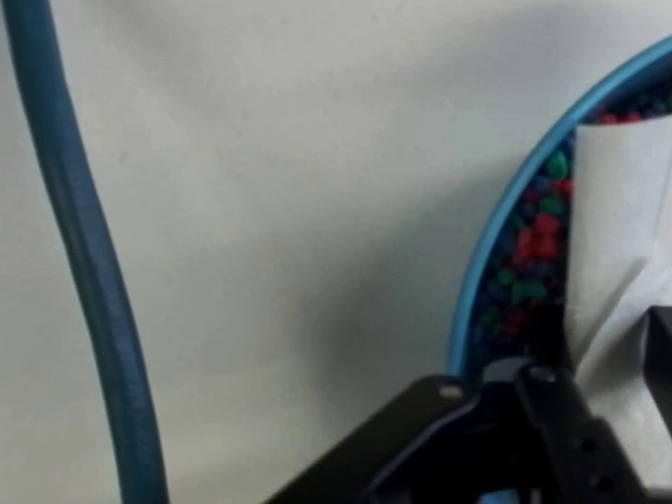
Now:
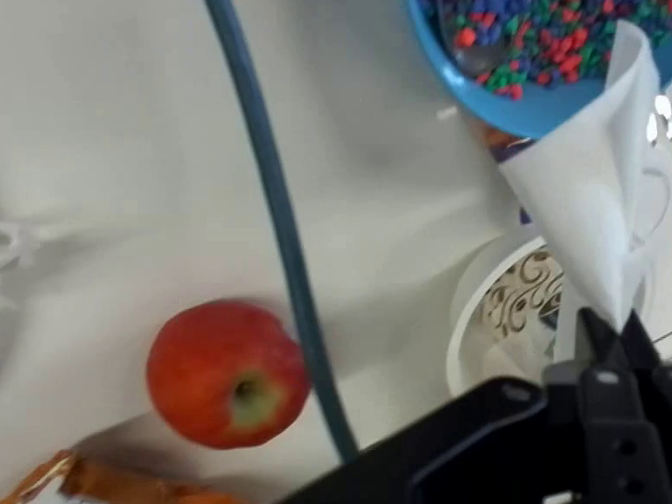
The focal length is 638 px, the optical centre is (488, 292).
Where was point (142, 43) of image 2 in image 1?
[82, 444]
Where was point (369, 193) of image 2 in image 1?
out of view
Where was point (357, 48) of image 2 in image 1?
hidden
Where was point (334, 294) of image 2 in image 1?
out of view
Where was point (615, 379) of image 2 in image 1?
on the gripper
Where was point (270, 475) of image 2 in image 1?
out of view
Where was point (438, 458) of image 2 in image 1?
on the gripper
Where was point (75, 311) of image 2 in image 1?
out of view
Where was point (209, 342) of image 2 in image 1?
out of view
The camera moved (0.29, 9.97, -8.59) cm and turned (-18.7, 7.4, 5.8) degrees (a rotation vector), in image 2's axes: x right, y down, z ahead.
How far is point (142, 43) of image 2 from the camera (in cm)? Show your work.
In image 1: (82, 444)
Lens distortion: small
Corrected for the turn = (82, 444) rotated by (18.7, -7.4, -5.8) degrees = (-19, 284)
Disparity in y = 284 - 43 = 241 px
Pixels from centre = 284 - 292 = -8 px
Depth = (focal length * move down - pixels from centre * move ahead) / disparity = (638 * 9.97 - (-8) * (-8.59)) / 241 = (6360.86 - 68.72) / 241 = 6292.14 / 241 = 26.1 cm
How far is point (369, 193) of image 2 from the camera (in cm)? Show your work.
In image 1: out of view, so can't triangulate
Depth ~ 34.7 cm
